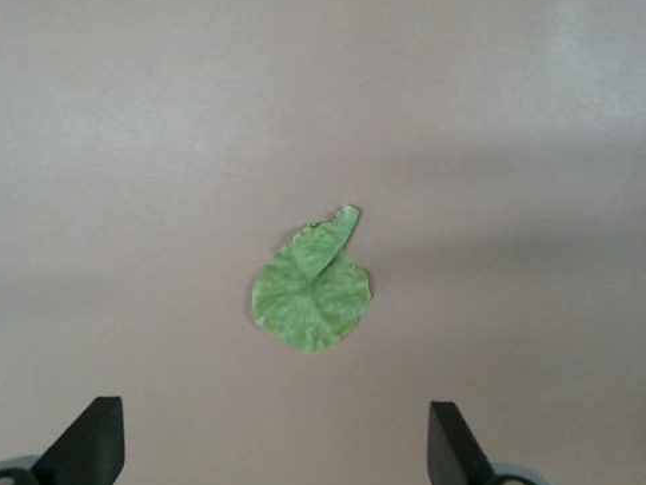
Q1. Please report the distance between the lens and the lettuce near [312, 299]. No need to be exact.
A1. 493 mm

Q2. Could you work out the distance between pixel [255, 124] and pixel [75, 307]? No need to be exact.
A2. 249 mm

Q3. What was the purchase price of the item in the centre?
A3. The photo cannot show this.

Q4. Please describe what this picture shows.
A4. The picture shows a green, leaf-like item with a folded upper part lying on a pale surface, with two dark gripper fingers at the lower edge.

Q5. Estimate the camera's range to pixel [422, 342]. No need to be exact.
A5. 507 mm

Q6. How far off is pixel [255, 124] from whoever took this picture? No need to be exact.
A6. 466 mm

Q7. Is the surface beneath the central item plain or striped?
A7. Plain

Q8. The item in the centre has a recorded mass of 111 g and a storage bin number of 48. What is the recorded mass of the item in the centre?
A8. Its recorded mass is 111 g.

